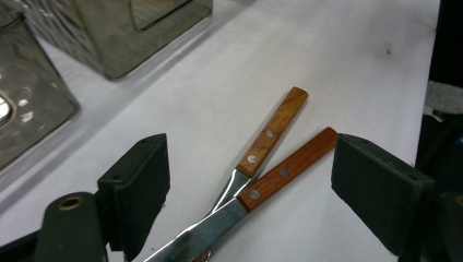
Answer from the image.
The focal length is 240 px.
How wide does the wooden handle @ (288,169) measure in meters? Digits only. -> 0.013
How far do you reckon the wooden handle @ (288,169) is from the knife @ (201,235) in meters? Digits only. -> 0.070
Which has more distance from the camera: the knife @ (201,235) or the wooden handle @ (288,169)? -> wooden handle
